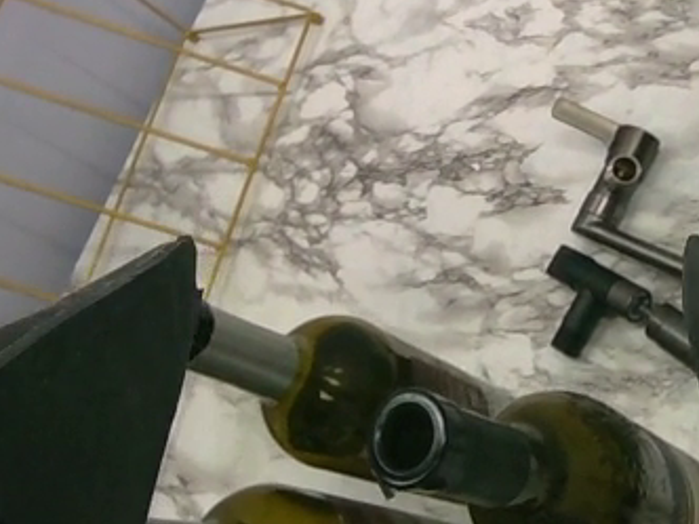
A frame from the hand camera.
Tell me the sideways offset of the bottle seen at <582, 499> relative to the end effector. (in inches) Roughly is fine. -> 2 right
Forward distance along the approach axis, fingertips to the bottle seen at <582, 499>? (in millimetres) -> 13
